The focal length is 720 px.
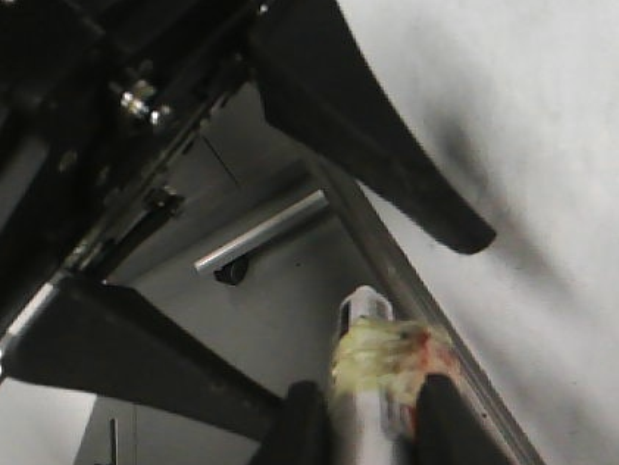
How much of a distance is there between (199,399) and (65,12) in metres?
0.092

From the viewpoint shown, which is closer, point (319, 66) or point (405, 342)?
point (405, 342)

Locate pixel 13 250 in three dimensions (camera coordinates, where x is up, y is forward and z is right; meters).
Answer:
(-0.004, 0.154, -0.060)

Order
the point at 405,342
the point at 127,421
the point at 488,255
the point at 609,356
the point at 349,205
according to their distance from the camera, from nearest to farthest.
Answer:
the point at 405,342, the point at 609,356, the point at 488,255, the point at 349,205, the point at 127,421

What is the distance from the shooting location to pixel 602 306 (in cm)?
22.9

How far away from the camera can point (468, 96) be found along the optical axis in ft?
0.914

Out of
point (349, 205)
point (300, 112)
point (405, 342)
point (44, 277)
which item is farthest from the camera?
point (349, 205)

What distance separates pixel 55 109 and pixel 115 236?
0.187 feet

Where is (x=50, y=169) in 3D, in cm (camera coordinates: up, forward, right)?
(1.2, 14.8, -5.1)

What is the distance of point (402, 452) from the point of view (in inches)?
3.84

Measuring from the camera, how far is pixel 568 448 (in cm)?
24.5

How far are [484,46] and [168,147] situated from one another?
144 mm

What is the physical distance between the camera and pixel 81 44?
5.61 inches

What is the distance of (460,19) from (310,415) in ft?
0.717

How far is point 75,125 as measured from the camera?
0.487 ft

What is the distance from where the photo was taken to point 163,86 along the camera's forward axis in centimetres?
15.8

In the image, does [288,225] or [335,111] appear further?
[288,225]

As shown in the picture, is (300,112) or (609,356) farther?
(609,356)

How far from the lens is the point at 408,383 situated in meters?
0.115

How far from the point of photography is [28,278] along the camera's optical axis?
162 millimetres

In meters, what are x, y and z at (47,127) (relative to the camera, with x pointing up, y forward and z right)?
(0.020, 0.143, -0.049)

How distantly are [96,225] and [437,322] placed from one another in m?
0.170
